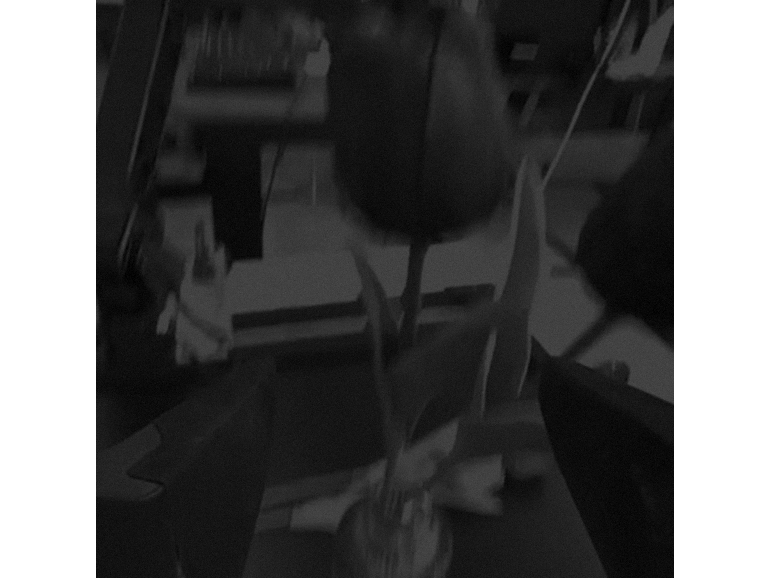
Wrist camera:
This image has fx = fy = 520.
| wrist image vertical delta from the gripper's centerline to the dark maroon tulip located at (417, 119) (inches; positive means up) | 1.9 |
